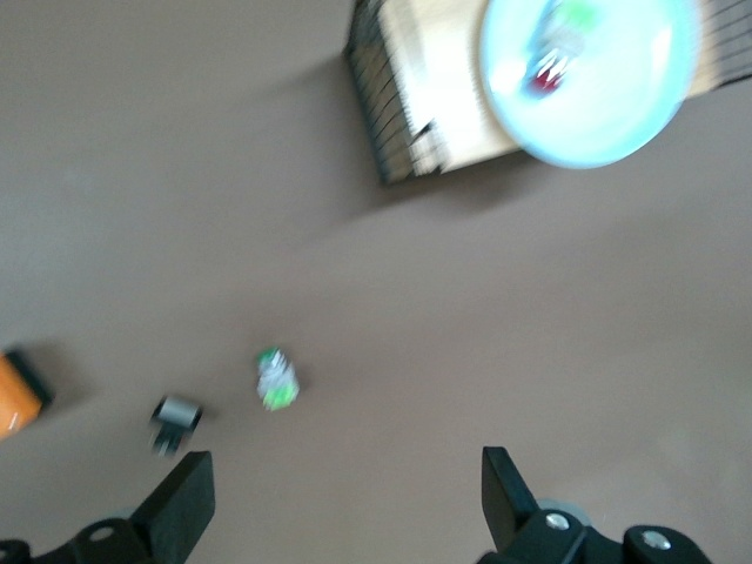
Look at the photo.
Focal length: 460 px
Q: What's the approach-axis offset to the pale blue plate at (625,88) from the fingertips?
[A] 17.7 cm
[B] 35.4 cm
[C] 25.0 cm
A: [C] 25.0 cm
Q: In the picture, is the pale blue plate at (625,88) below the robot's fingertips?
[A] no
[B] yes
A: [A] no
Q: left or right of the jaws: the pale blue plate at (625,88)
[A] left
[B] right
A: [B] right
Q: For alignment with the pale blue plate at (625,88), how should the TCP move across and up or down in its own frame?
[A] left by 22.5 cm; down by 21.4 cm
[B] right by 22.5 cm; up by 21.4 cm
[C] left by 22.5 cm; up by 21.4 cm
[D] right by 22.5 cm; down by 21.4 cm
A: [B] right by 22.5 cm; up by 21.4 cm
